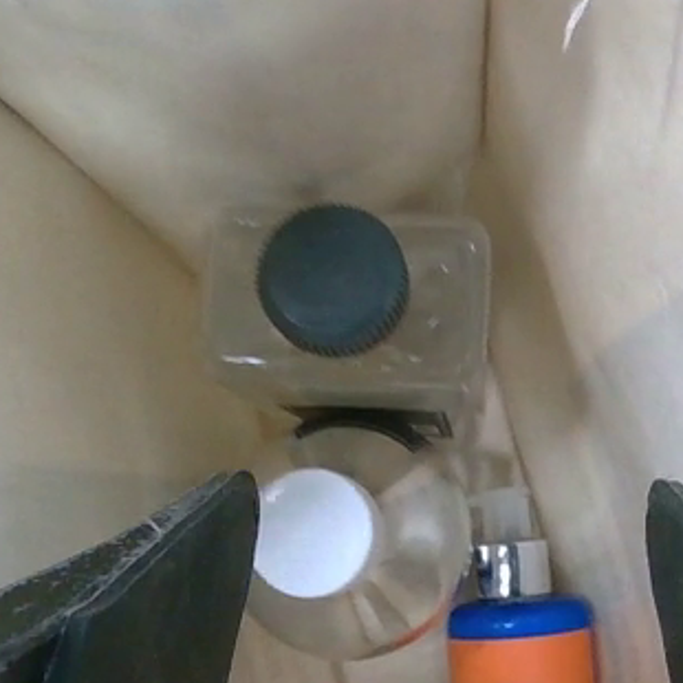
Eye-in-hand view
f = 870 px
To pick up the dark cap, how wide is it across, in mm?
35mm
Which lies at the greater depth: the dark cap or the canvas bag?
the dark cap
